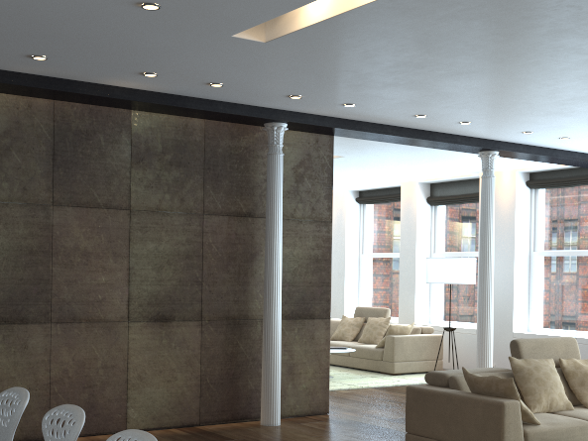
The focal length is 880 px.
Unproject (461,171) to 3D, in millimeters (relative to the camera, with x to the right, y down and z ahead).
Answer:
(2444, -702, 13035)

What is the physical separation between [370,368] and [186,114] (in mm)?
6232

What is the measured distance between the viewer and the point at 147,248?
7940 millimetres

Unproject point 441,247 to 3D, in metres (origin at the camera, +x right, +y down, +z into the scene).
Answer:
(2.42, 0.45, 14.53)

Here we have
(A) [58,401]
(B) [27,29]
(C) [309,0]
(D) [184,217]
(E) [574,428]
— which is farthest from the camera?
(D) [184,217]

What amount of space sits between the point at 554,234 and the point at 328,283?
16.2 ft

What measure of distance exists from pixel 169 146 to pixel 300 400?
2895mm

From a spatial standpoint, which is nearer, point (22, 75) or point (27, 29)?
point (27, 29)

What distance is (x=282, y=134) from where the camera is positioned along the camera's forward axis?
8.51m

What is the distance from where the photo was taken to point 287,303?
8.81 meters

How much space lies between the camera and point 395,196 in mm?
15279

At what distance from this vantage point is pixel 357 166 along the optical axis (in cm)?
1262

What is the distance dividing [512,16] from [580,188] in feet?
25.0

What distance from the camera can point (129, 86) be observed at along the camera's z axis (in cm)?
739

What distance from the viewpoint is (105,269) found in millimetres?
7698

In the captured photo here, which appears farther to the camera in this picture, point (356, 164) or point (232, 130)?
point (356, 164)

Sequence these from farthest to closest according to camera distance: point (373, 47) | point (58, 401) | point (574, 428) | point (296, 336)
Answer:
point (296, 336)
point (58, 401)
point (574, 428)
point (373, 47)

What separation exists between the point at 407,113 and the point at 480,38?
2.66 m

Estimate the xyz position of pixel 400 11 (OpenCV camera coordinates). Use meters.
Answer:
(0.62, -1.21, 5.25)

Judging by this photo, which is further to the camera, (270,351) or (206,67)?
(270,351)

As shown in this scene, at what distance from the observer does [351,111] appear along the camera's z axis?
330 inches

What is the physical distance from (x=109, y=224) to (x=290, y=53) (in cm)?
251

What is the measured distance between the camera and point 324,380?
29.7 ft
